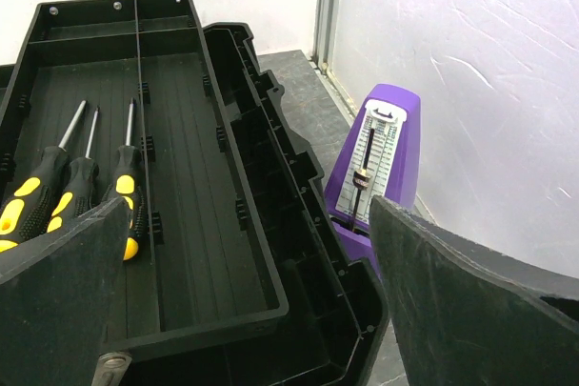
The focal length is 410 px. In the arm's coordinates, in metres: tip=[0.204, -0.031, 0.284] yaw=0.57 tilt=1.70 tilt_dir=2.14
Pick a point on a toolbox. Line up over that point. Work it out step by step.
Toolbox: at (243, 294)
Going straight down, the gripper lands at: (256, 315)
Gap right in the picture ≈ -0.007 m
Gap up in the picture ≈ 0.012 m
Picture right, in the arm's axes = (cos(yaw), sin(yaw)) = (cos(0.57), sin(0.57)) = (0.842, 0.540)
Picture up, in the arm's axes = (-sin(yaw), cos(yaw)) = (-0.540, 0.842)
Move = gap right · picture right + gap up · picture up = -0.007 · (0.842, 0.540) + 0.012 · (-0.540, 0.842) = (-0.012, 0.006) m
New position = tip + move = (0.204, -0.031) + (-0.012, 0.006) = (0.192, -0.025) m
Length of the move = √((-0.012)² + 0.006²) = 0.013 m
Lined up before the move (within 0.02 m)? 0.013 < 0.02, so yes
